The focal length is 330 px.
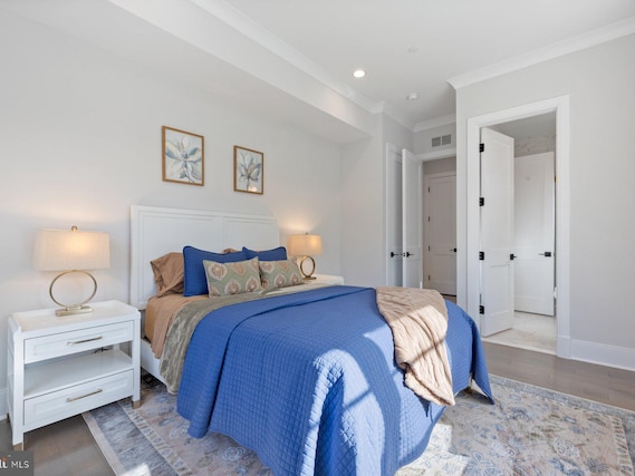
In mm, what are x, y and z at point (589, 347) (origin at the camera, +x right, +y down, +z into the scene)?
(2429, 976, 2963)

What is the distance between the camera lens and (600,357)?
115 inches

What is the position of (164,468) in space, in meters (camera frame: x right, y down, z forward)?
(-0.72, 1.08, 1.53)

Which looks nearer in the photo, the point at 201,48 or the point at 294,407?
the point at 294,407

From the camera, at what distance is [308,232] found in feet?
14.2

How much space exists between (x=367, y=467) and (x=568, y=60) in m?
3.81

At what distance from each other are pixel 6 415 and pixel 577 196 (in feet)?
15.2

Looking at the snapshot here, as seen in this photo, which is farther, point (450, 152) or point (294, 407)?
point (450, 152)

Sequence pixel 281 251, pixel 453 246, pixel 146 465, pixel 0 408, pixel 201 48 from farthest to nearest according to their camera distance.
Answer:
pixel 453 246
pixel 281 251
pixel 201 48
pixel 0 408
pixel 146 465

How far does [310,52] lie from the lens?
320cm

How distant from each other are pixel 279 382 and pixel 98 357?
63.7 inches

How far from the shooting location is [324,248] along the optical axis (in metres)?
4.52

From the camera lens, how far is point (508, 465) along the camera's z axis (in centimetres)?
156

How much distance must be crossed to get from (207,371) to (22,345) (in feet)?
3.13

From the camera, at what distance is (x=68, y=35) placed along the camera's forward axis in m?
2.32

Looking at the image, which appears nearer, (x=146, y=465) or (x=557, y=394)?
(x=146, y=465)

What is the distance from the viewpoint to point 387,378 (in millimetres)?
1422

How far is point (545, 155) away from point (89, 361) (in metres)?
5.84

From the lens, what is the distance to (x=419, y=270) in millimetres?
4894

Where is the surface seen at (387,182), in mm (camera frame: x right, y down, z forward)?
(950, -757, 4461)

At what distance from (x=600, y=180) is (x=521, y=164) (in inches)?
88.2

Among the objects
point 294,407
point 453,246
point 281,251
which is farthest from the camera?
point 453,246

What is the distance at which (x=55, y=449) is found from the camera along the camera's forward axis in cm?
167
